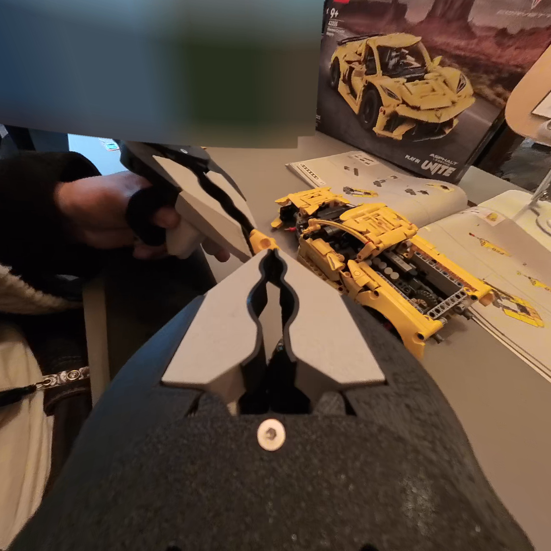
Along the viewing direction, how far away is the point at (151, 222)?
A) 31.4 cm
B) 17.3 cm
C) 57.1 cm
B) 17.3 cm

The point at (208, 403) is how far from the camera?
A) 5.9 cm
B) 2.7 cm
A) 5.9 cm

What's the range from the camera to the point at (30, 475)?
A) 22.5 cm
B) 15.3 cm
B) 15.3 cm

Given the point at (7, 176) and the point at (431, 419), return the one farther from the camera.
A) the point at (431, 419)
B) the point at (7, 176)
B) the point at (7, 176)

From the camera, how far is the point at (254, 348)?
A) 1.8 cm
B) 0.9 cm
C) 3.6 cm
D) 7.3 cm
D) 7.3 cm

